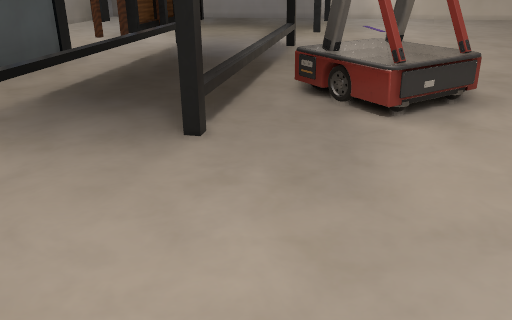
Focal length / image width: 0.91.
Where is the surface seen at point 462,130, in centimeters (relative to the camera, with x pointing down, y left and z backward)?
(-10.0, -69.7, -158.0)

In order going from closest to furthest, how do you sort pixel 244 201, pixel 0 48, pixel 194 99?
pixel 244 201 → pixel 194 99 → pixel 0 48

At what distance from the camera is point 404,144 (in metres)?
1.460

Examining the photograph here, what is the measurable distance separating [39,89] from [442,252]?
1977 mm

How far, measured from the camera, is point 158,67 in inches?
106.37

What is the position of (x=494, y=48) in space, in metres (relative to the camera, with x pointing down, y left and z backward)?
(-0.764, -1.635, -3.211)

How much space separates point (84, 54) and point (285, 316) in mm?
2004

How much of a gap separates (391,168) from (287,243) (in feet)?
1.598

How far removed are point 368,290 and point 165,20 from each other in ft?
13.441

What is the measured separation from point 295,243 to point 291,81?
1.492 metres

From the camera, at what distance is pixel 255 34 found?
13.401ft

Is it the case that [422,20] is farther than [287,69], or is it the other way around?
[422,20]

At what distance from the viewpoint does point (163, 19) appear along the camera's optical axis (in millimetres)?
4442

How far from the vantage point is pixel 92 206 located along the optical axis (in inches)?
43.06

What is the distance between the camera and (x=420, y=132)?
5.137ft

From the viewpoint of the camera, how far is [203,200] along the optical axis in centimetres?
111.6

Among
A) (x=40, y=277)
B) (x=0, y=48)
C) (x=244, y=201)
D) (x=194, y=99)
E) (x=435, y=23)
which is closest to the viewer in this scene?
(x=40, y=277)

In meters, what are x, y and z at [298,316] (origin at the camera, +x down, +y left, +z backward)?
(0.246, -0.067, -0.737)

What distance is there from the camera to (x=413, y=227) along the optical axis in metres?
0.988

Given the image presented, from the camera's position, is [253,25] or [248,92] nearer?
[248,92]

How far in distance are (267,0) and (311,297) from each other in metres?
5.137

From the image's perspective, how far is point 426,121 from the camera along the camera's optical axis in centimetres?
167.9

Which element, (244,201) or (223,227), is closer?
(223,227)
